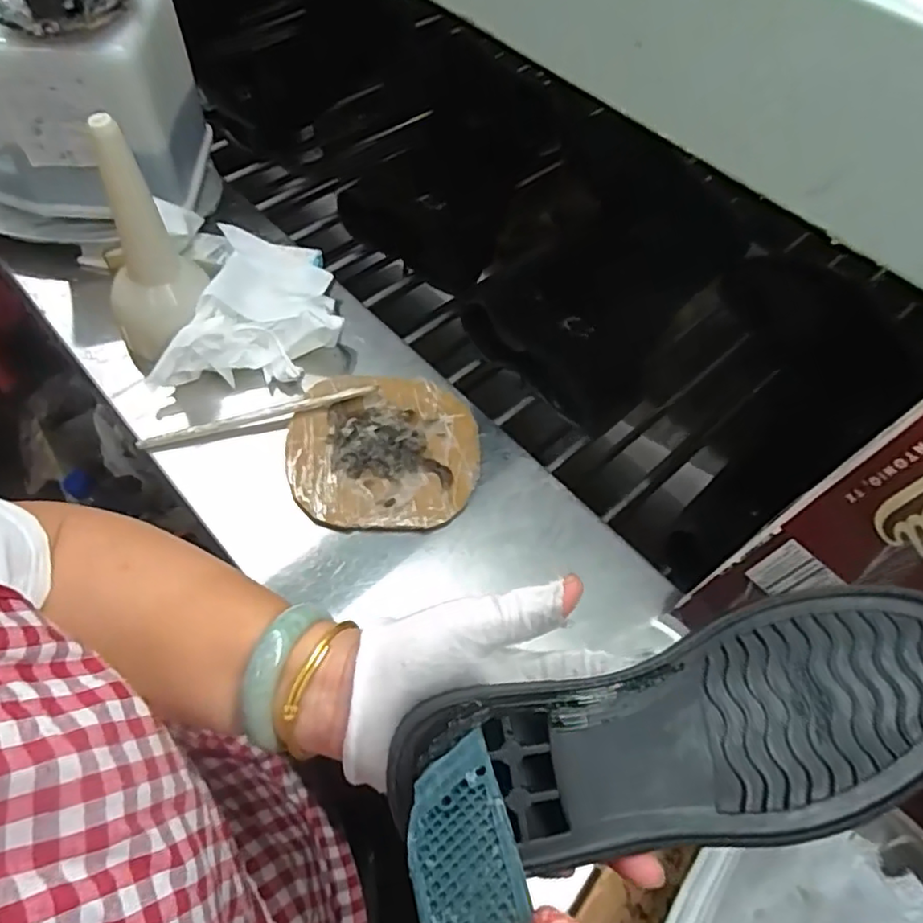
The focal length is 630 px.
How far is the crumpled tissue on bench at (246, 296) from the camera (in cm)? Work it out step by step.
Opposite edges: (149, 384), (319, 253)
Real size ≈ 18.9 cm
Size in pixels = √((319 − 149)² + (384 − 253)²) = 215 px
Depth = focal length × real size / size in pixels = 630 × 18.9 / 215 = 55.4 cm
